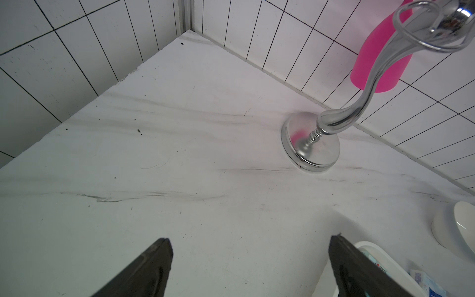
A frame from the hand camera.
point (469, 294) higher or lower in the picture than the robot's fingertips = lower
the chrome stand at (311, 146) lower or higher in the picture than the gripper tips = higher
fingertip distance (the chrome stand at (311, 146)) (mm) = 324
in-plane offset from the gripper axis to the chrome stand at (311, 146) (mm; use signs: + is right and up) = (150, -77)
